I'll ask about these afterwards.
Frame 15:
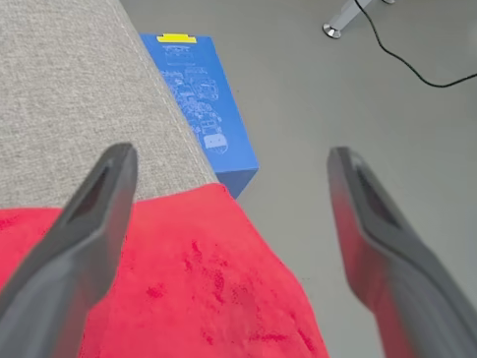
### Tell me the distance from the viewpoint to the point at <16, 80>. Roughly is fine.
22cm.

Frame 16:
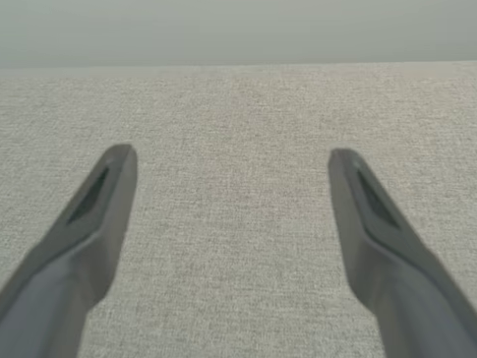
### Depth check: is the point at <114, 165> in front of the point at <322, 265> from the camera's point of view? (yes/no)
Yes.

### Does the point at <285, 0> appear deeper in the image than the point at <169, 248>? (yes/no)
Yes.

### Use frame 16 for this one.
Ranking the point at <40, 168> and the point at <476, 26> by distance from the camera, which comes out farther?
The point at <476, 26>.

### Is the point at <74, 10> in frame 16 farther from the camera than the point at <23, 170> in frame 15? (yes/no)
Yes.

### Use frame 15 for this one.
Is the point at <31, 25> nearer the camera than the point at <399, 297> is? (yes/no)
No.

